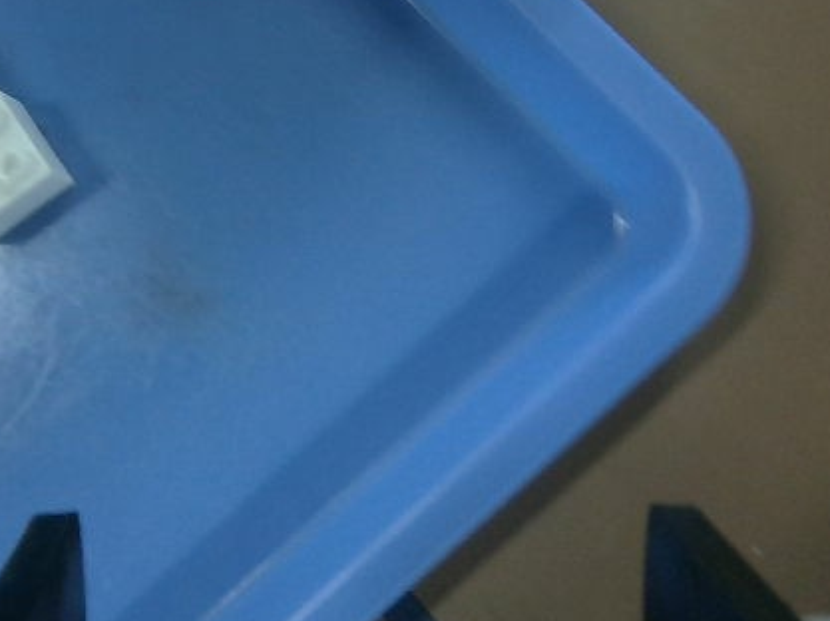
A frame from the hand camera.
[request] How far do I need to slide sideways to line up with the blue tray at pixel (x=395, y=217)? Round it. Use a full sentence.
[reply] Lining my fingers up with the blue tray at pixel (x=395, y=217) takes a sideways move of 2 centimeters to the right.
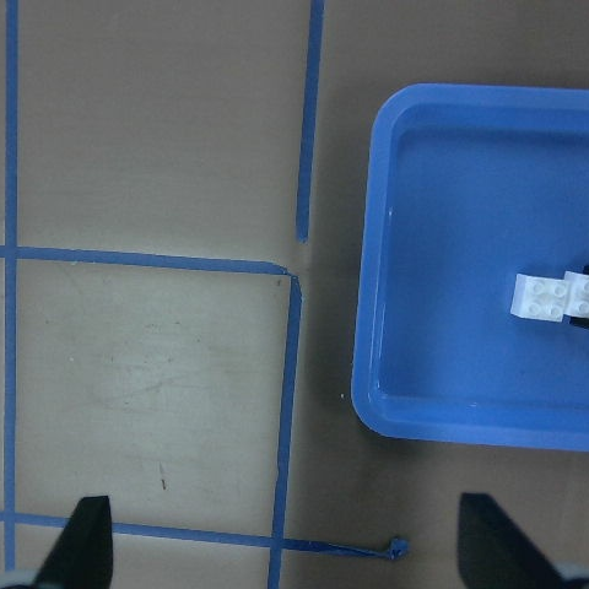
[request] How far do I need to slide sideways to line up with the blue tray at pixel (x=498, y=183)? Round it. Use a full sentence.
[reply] Lining my fingers up with the blue tray at pixel (x=498, y=183) takes a sideways move of 18 centimeters to the right.
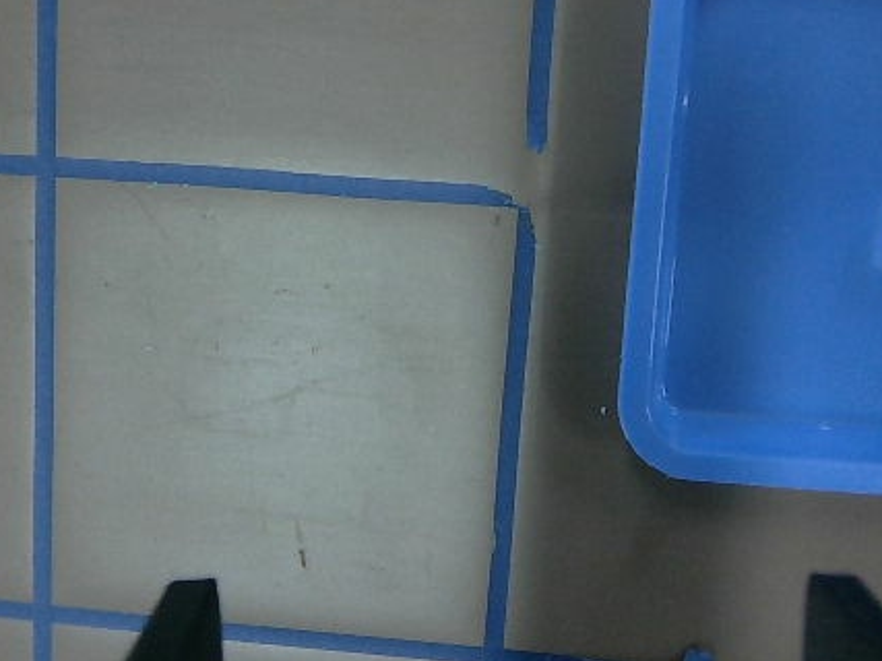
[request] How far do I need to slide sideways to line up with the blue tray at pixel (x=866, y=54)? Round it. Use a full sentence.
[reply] Lining my fingers up with the blue tray at pixel (x=866, y=54) takes a sideways move of 18 centimeters to the right.
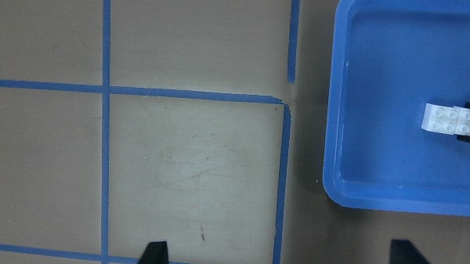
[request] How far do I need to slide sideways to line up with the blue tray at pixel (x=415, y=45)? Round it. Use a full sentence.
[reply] Lining my fingers up with the blue tray at pixel (x=415, y=45) takes a sideways move of 18 centimeters to the right.
